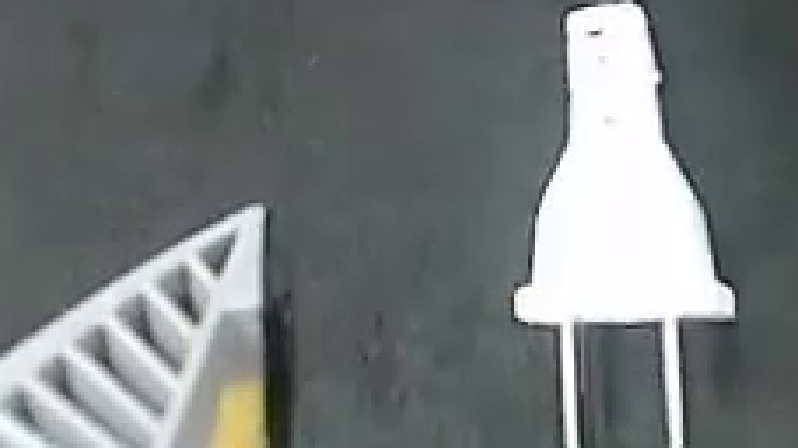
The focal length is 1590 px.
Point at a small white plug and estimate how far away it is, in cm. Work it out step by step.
Position in the image: (624, 250)
Edges: (535, 258), (702, 207)
Size in pixels = √((702 − 535)² + (258 − 207)²) = 175 px
True size ≈ 2.1 cm
Distance = focal length × true size / size in pixels = 1590 × 2.1 / 175 = 19.1 cm
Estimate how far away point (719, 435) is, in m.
0.193
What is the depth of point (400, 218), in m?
0.200
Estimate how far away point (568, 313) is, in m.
0.186
